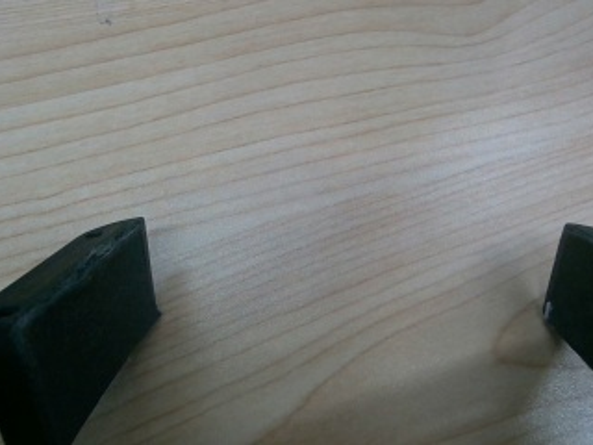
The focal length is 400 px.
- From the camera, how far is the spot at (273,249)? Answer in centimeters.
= 10.4
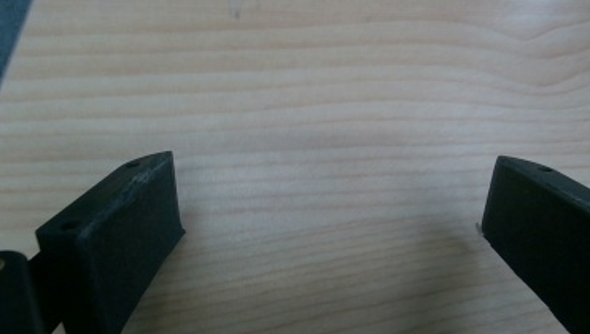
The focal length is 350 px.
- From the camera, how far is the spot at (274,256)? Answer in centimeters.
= 10.0
